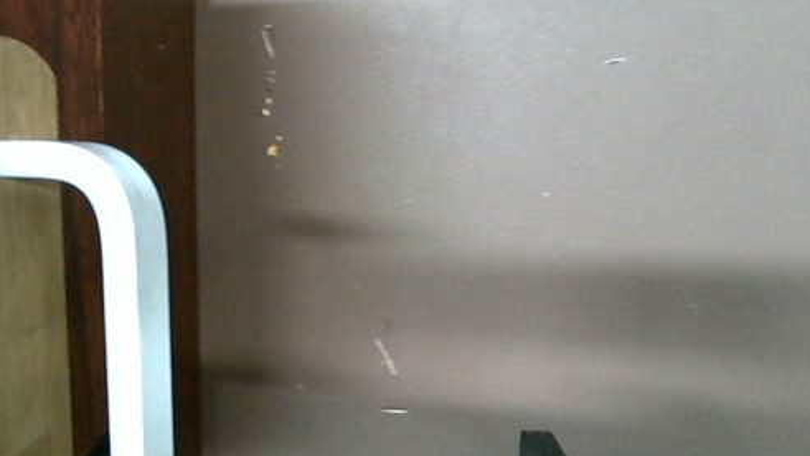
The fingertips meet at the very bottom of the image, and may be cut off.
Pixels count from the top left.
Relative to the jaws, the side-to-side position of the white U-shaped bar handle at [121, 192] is 0.040 metres to the left.
